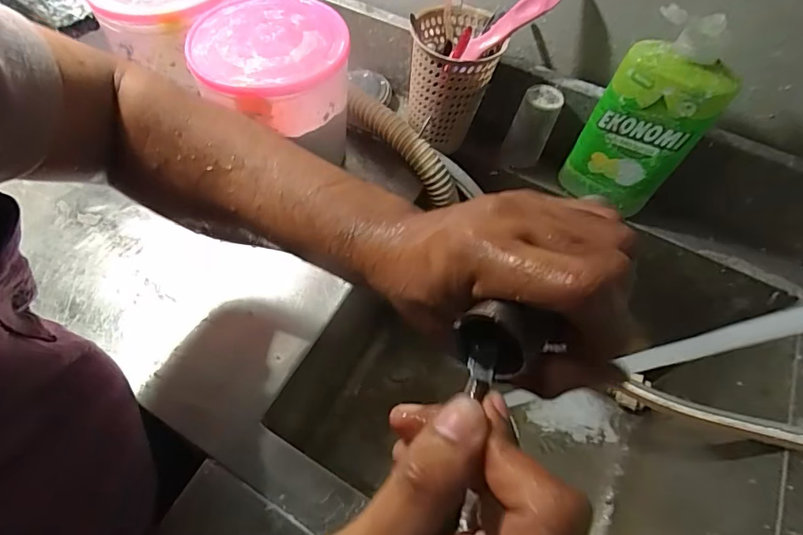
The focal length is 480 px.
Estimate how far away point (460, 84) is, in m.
0.504
